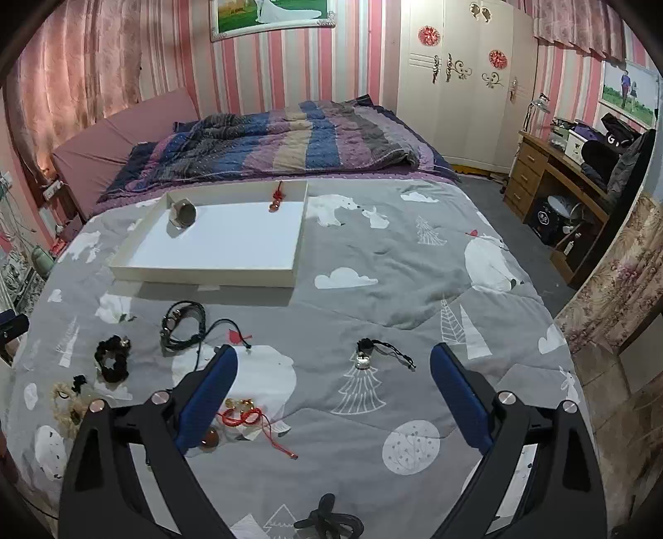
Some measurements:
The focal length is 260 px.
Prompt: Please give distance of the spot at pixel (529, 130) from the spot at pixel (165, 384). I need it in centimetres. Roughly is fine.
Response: Approx. 321 cm.

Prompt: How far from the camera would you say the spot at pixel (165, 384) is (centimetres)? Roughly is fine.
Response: Approx. 22 cm.

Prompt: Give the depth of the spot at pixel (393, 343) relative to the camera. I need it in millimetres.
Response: Approx. 272 mm.

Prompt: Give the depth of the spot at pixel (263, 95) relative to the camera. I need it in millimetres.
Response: Approx. 2271 mm.

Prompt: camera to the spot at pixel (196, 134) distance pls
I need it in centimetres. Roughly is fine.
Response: Approx. 150 cm.

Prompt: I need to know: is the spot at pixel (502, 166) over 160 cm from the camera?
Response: Yes.

